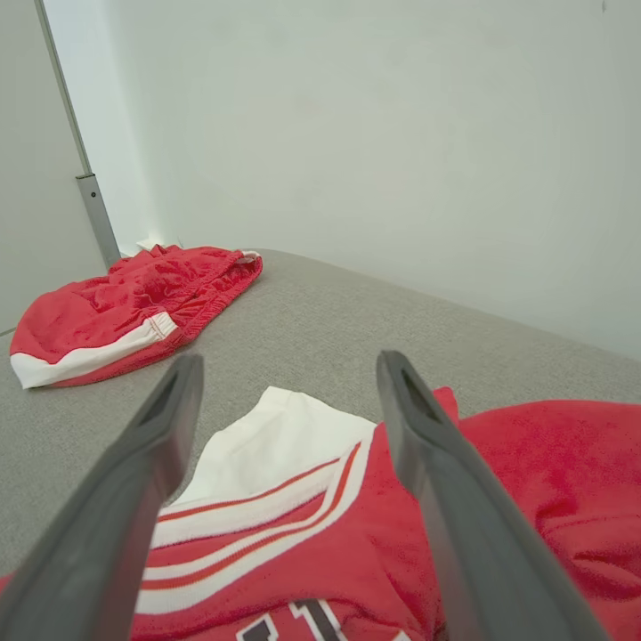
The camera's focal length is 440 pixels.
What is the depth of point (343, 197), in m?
0.663
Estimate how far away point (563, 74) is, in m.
0.415
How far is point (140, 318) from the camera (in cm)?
35.3
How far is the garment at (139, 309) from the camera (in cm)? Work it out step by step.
Physical size ~ 25.4 cm
Opposite edges: (12, 364), (260, 258)
Size in the image = sqrt((260 - 12)**2 + (364 - 258)**2) = 270 px
Distance from the camera = focal length * physical size / size in the image = 440 * 25.4 / 270 = 41.4 cm
